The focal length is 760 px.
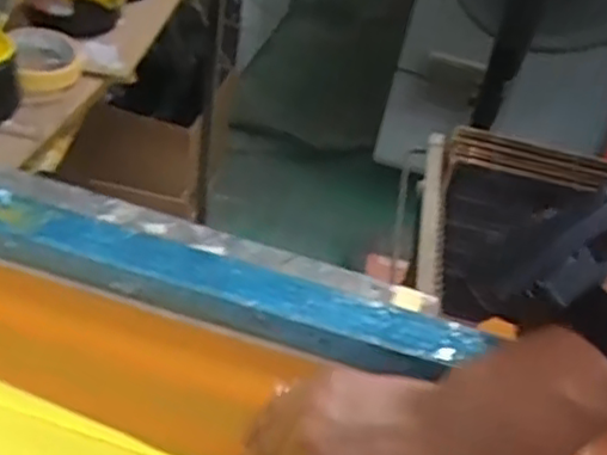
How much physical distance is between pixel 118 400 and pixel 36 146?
1.178ft

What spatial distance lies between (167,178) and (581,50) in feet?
2.897

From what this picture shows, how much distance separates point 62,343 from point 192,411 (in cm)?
10.2

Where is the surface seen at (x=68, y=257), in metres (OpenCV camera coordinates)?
(-0.167, 0.021, 0.535)

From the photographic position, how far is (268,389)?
1.632ft

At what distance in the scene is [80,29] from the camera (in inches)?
35.33

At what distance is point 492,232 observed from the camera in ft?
3.305

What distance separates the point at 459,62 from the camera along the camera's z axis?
1.917m

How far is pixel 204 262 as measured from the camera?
54.6 centimetres

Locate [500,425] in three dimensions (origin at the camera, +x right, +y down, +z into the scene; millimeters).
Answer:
(81, 82, 315)

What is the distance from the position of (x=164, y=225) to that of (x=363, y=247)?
4.317 ft

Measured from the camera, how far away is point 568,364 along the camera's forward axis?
314mm

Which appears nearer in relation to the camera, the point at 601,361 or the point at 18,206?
the point at 601,361

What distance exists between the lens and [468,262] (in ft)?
3.446

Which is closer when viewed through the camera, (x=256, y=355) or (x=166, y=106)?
(x=256, y=355)

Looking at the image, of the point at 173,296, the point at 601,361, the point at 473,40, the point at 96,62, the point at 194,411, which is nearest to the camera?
the point at 601,361

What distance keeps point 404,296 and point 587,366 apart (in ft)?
0.962

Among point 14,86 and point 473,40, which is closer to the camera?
point 14,86

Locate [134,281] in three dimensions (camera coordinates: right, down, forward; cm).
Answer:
(-12.0, 3.8, 53.4)

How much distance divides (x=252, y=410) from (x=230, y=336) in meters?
0.065

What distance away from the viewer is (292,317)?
51.7cm

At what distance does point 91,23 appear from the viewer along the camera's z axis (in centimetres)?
89.2

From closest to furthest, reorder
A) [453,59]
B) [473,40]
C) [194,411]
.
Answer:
1. [194,411]
2. [473,40]
3. [453,59]
